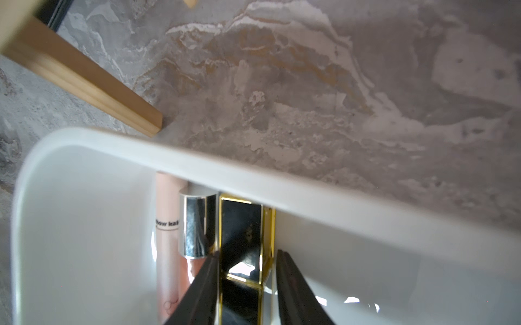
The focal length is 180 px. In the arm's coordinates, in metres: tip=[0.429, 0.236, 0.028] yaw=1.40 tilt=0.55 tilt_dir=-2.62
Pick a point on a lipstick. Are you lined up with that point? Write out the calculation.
Lipstick: at (242, 226)
Going straight down, the gripper lands at: (259, 265)
Error right in the picture ≈ -0.004 m
Error up in the picture ≈ 0.024 m
Picture right, in the arm's axes = (cos(yaw), sin(yaw)) = (cos(1.40), sin(1.40)) = (0.170, 0.985)
Picture up, in the arm's axes = (-sin(yaw), cos(yaw)) = (-0.985, 0.170)
Move = error right × picture right + error up × picture up = -0.004 × (0.170, 0.985) + 0.024 × (-0.985, 0.170) = (-0.024, 0.000) m
Target = tip + move = (0.429, 0.236) + (-0.024, 0.000) = (0.405, 0.236) m
Length of the move = √((-0.024)² + 0.000²) = 0.024 m
Lined up (within 0.02 m)? 0.024 ≥ 0.02, so no
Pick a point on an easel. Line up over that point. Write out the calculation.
Easel: at (84, 81)
Going straight down, the gripper lands at: (259, 265)
Error right in the picture ≈ -0.070 m
Error up in the picture ≈ 0.084 m
Picture right, in the arm's axes = (cos(yaw), sin(yaw)) = (cos(1.40), sin(1.40)) = (0.170, 0.985)
Picture up, in the arm's axes = (-sin(yaw), cos(yaw)) = (-0.985, 0.170)
Move = error right × picture right + error up × picture up = -0.070 × (0.170, 0.985) + 0.084 × (-0.985, 0.170) = (-0.095, -0.055) m
Target = tip + move = (0.429, 0.236) + (-0.095, -0.055) = (0.334, 0.181) m
Length of the move = √((-0.095)² + (-0.055)²) = 0.110 m
Lined up before moving (within 0.02 m)? 0.110 ≥ 0.02, so no
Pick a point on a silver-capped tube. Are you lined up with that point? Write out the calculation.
Silver-capped tube: at (196, 226)
Going straight down, the gripper lands at: (259, 265)
Error right in the picture ≈ -0.032 m
Error up in the picture ≈ 0.019 m
Picture right, in the arm's axes = (cos(yaw), sin(yaw)) = (cos(1.40), sin(1.40)) = (0.170, 0.985)
Picture up, in the arm's axes = (-sin(yaw), cos(yaw)) = (-0.985, 0.170)
Move = error right × picture right + error up × picture up = -0.032 × (0.170, 0.985) + 0.019 × (-0.985, 0.170) = (-0.024, -0.028) m
Target = tip + move = (0.429, 0.236) + (-0.024, -0.028) = (0.405, 0.208) m
Length of the move = √((-0.024)² + (-0.028)²) = 0.037 m
Lined up (within 0.02 m)? 0.037 ≥ 0.02, so no
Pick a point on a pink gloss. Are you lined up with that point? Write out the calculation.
Pink gloss: at (166, 213)
Going straight down, the gripper lands at: (259, 265)
Error right in the picture ≈ -0.054 m
Error up in the picture ≈ 0.021 m
Picture right, in the arm's axes = (cos(yaw), sin(yaw)) = (cos(1.40), sin(1.40)) = (0.170, 0.985)
Picture up, in the arm's axes = (-sin(yaw), cos(yaw)) = (-0.985, 0.170)
Move = error right × picture right + error up × picture up = -0.054 × (0.170, 0.985) + 0.021 × (-0.985, 0.170) = (-0.030, -0.050) m
Target = tip + move = (0.429, 0.236) + (-0.030, -0.050) = (0.399, 0.186) m
Length of the move = √((-0.030)² + (-0.050)²) = 0.058 m
Lined up (within 0.02 m)? 0.058 ≥ 0.02, so no
